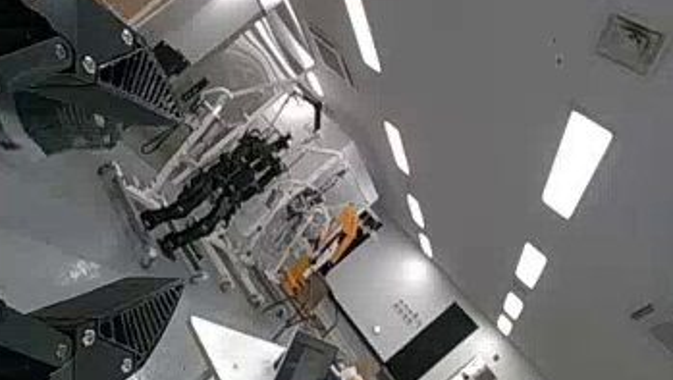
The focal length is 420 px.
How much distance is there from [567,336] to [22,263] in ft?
19.979

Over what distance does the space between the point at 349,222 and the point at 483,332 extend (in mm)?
4168

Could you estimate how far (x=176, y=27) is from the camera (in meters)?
5.451

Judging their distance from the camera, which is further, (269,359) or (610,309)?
(610,309)

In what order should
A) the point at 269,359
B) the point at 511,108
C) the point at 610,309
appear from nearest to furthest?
the point at 269,359
the point at 511,108
the point at 610,309

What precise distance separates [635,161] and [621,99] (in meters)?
0.453

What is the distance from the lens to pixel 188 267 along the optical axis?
3.494 meters

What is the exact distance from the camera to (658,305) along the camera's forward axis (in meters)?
3.343

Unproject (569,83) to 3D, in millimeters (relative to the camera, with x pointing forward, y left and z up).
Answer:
(2509, -1370, 624)

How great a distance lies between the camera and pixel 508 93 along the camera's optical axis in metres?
3.074

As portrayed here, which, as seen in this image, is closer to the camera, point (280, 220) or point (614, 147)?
point (614, 147)

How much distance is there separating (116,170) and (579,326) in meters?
5.362

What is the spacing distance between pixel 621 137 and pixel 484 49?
103.7 centimetres

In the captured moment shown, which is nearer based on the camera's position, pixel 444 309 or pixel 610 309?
pixel 610 309

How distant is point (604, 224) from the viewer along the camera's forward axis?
3231mm

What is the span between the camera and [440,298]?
8.579 meters

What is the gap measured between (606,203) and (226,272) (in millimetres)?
3311

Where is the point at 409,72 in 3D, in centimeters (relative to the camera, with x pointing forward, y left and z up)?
(417.1, -71.5, 115.8)

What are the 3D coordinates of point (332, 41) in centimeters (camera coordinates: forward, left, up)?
(541.1, 5.8, 190.7)

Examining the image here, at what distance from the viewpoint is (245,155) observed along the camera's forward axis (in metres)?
3.273

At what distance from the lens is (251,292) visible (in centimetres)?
445.9

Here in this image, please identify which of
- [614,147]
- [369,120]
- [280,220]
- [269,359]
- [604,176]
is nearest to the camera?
[269,359]

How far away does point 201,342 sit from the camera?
1.061 metres
